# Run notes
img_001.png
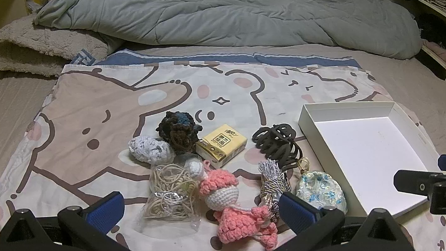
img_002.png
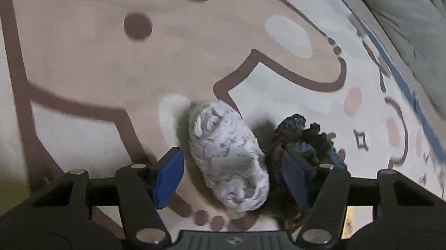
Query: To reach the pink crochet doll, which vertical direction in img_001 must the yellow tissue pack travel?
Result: down
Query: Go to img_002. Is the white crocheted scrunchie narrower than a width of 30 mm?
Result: no
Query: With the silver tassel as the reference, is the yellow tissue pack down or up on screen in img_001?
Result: up
